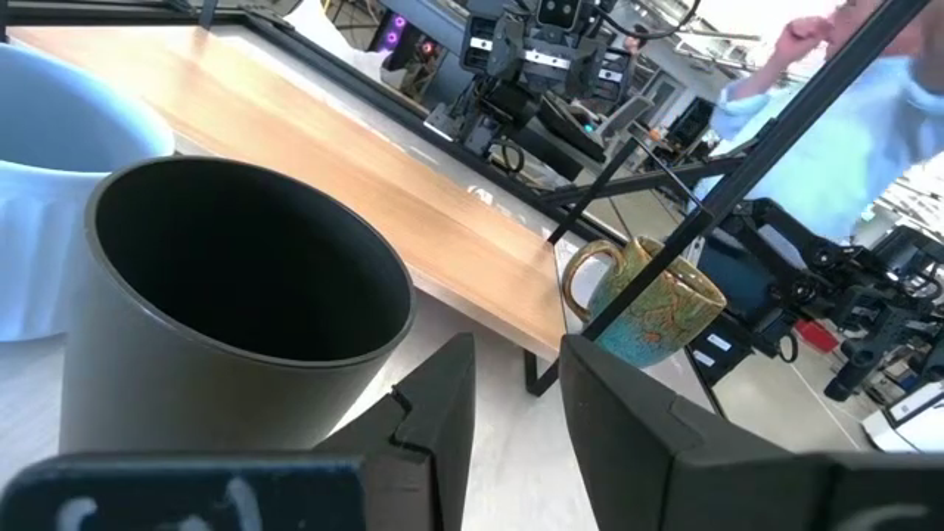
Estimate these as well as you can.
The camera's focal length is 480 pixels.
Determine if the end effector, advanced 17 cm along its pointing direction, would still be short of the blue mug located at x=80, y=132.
No.

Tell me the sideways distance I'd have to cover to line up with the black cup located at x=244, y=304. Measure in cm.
Left 8.6 cm.

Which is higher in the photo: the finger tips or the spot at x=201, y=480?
The finger tips.

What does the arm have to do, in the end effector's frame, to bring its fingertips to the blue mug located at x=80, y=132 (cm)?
Left 18.9 cm / up 4.1 cm / forward 12.4 cm.

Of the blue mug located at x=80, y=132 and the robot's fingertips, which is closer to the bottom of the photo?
The robot's fingertips.

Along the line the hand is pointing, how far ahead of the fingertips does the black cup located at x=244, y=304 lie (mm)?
45 mm.

